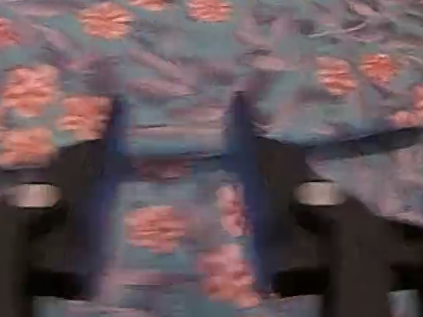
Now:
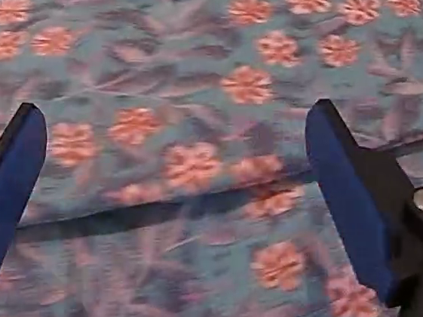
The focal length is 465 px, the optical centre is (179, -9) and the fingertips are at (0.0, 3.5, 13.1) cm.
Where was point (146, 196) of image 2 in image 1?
[412, 121]
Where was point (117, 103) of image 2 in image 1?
[361, 47]
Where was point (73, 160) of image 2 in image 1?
[341, 89]
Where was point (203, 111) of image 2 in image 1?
out of view
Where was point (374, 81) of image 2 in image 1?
out of view
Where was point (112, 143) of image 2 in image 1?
[368, 79]
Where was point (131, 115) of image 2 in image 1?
[374, 58]
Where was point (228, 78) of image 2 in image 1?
out of view
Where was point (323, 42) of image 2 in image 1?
out of view
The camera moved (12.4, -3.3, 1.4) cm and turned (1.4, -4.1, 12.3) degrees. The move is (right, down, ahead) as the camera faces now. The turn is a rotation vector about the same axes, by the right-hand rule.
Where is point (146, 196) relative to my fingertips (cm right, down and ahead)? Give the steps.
In image 1: (412, 121)
Lens distortion: too large to triangulate
Depth by eye ≈ 14.5 cm
Right of the camera ≈ -1.1 cm
Down from the camera ≈ 6.9 cm
From the fingertips = (right, down, depth) − fingertips = (-1.1, 6.9, 14.5) − (0.0, 3.5, 13.1) = (-1.1, 3.4, 1.4) cm
Between the fingers? no
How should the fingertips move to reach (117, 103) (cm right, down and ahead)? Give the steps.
In image 1: (361, 47)
Lens distortion: significant, but it mostly cancels in the depth
With the camera's turn undone = (361, 47) rotated by (-1.4, 4.1, -12.3) degrees = (410, 15)
Parallax in x = 410 − 117 = 293 px
Pixels from centre = 410 − 179 = 231 px
Depth = (focal length × move right − pixels from centre × move ahead) / parallax = (465 × 12.4 − 231 × 1.4) / 293 = (5766 − 323.4) / 293 = 5442.6 / 293 = 18.6 cm
Right of the camera ≈ -2.6 cm
Down from the camera ≈ 4.6 cm
From the fingertips = (right, down, depth) − fingertips = (-2.6, 4.6, 18.6) − (0.0, 3.5, 13.1) = (-2.6, 1.1, 5.5) cm
Between the fingers? no
